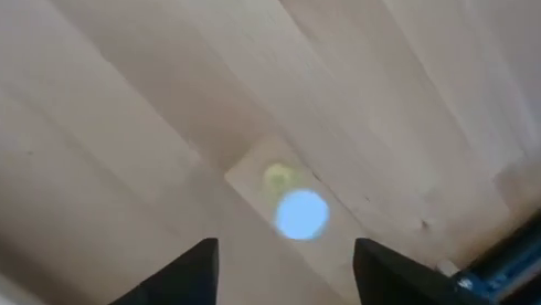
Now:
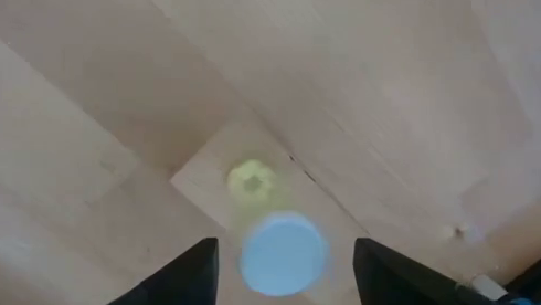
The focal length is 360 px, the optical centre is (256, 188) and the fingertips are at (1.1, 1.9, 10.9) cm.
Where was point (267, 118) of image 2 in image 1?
[290, 135]
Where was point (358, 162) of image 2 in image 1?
[350, 168]
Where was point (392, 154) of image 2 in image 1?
[374, 162]
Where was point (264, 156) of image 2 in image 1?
[286, 161]
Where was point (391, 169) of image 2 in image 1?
[373, 174]
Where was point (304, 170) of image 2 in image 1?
[313, 172]
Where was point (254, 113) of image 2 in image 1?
[279, 129]
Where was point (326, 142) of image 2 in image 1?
[328, 152]
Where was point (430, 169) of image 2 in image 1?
[401, 176]
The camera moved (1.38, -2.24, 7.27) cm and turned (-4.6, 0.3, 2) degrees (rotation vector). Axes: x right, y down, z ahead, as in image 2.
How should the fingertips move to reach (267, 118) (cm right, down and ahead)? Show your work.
Same point in image 1: (290, 135)
Lens distortion: small
Without the rotation = (290, 135) rotated by (4.6, -0.3, -2) degrees = (286, 104)
Shift in x = 286 − 267 = 19 px
Pixels from centre = 286 − 256 = 30 px
Depth = (focal length × move right − pixels from centre × move ahead) ÷ shift = (360 × 1.38 − 30 × 7.27) ÷ 19 = (496.8 − 218.1) ÷ 19 = 278.7 ÷ 19 = 14.7 cm
Right of the camera = (x − centre x) × depth ÷ focal length = (267 − 256) × 14.7 ÷ 360 = 0.4 cm
Down from the camera = (y − centre y) × depth ÷ focal length = (118 − 188) × 14.7 ÷ 360 = -2.9 cm
From the fingertips = (right, down, depth) − fingertips = (0.4, -2.9, 14.7) − (1.1, 1.9, 10.9) = (-0.7, -4.8, 3.8) cm
Is that point where the fingertips would close? no
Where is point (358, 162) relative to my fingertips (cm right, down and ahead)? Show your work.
Same point in image 1: (350, 168)
Lens distortion: small
Without the rotation = (350, 168) rotated by (4.6, -0.3, -2) degrees = (347, 136)
Shift in y = 136 − 162 = -26 px
Pixels from centre = 136 − 188 = -52 px
Depth = (focal length × move down − pixels from centre × move ahead) ÷ shift = (360 × (-2.24) − (-52) × 7.27) ÷ (-26) = (-806.4 − (-378.04)) ÷ (-26) = -428.36 ÷ (-26) = 16.5 cm
Right of the camera = (x − centre x) × depth ÷ focal length = (358 − 256) × 16.5 ÷ 360 = 4.7 cm
Down from the camera = (y − centre y) × depth ÷ focal length = (162 − 188) × 16.5 ÷ 360 = -1.2 cm
From the fingertips = (right, down, depth) − fingertips = (4.7, -1.2, 16.5) − (1.1, 1.9, 10.9) = (3.6, -3.1, 5.6) cm
Is that point where the fingertips would close? no
